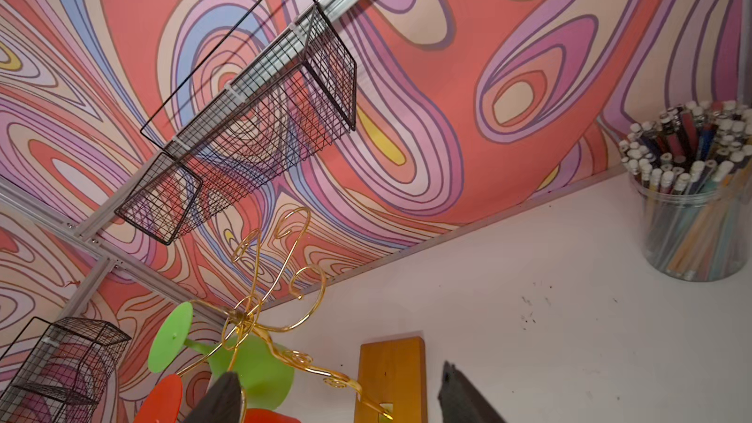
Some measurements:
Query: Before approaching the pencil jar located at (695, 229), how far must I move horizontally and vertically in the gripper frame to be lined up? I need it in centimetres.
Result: Right by 37.4 cm, down by 7.5 cm.
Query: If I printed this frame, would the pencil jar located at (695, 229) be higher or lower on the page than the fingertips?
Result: Higher.
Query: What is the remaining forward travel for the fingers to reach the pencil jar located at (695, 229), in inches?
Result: Approximately 8.4 in.
